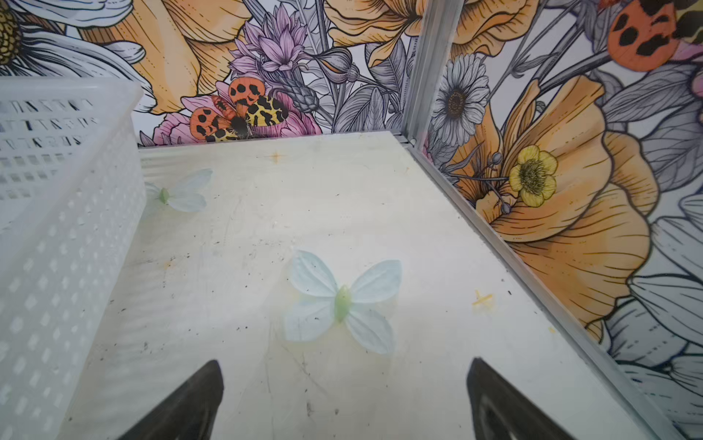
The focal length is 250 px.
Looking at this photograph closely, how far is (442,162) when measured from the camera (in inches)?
17.12

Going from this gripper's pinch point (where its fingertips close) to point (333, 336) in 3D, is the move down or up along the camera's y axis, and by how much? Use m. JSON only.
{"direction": "down", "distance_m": 0.023}

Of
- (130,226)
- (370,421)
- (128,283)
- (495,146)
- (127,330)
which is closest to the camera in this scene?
(370,421)

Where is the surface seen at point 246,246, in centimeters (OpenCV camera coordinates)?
(-9.6, 1.3, 24.1)

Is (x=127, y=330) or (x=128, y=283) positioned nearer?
(x=127, y=330)

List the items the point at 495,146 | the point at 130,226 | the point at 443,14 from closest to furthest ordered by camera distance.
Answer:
the point at 130,226, the point at 495,146, the point at 443,14

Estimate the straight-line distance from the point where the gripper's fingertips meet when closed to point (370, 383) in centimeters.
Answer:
8.5

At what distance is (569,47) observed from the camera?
9.26 inches

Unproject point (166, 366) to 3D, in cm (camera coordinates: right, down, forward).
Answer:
(-12.2, 8.5, 16.7)

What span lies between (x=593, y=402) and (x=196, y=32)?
52.6 centimetres

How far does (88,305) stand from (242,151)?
0.817ft

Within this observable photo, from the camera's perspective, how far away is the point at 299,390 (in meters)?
0.161

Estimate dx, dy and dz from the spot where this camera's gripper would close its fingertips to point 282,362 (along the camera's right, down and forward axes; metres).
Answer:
(-0.043, 0.034, 0.078)

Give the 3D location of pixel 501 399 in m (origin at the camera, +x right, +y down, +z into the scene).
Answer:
(0.046, 0.046, 0.073)

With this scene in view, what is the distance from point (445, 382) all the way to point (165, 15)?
18.48 inches

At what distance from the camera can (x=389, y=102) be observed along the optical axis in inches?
17.84

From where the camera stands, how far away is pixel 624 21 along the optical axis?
0.198 m

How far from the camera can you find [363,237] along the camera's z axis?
0.257m

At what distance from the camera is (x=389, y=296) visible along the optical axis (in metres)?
0.212

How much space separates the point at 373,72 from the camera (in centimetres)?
41.2

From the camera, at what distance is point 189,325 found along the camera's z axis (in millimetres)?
187

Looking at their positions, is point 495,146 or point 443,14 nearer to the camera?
point 495,146

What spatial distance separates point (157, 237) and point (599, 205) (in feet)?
1.387

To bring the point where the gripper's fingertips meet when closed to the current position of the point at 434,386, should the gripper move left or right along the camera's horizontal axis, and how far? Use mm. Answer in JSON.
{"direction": "right", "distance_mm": 61}

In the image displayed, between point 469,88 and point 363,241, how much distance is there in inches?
10.99

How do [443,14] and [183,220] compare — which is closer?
[183,220]

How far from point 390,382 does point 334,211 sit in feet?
0.555
